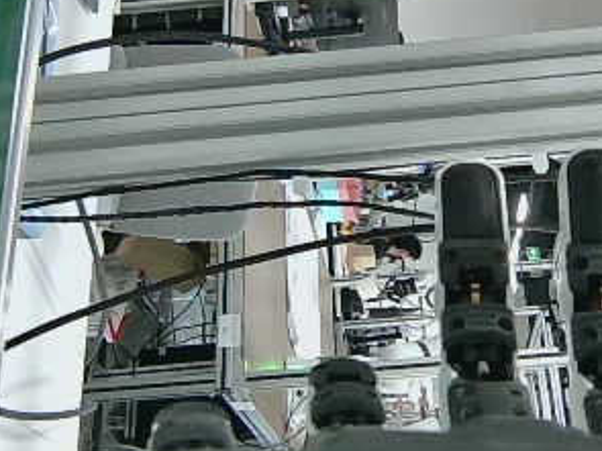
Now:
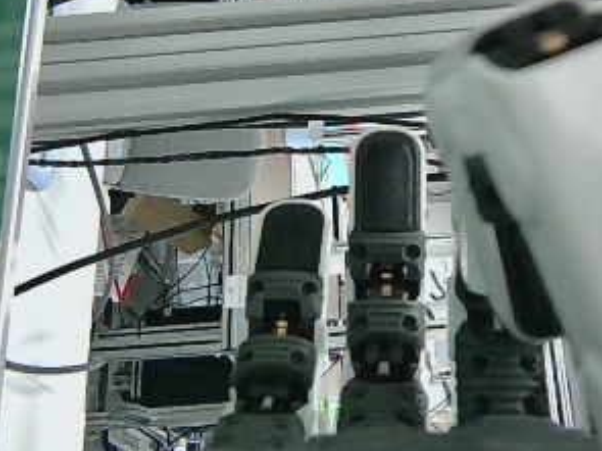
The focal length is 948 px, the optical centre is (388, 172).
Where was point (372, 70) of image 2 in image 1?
[355, 126]
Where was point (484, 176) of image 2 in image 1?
moved
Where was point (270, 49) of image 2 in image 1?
[255, 107]
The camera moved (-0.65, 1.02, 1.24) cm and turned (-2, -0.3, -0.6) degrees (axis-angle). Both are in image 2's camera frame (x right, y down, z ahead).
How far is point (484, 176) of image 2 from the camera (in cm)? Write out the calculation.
In image 1: it moved, so can't triangulate
Depth by eye ~ 11.2 cm
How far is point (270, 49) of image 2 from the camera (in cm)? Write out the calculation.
In image 1: (255, 107)
Lens distortion: small
Corrected for the turn = (255, 107) rotated by (2, 0.3, 0.6) degrees = (261, 72)
Parallax in y = 72 - 49 = 23 px
Pixels from centre = 72 - 172 = -100 px
Depth = (focal length * move down - pixels from centre * move ahead) / parallax = (948 * 1.02 - (-100) * 1.24) / 23 = (966.96 - (-124)) / 23 = 1090.96 / 23 = 47.4 cm
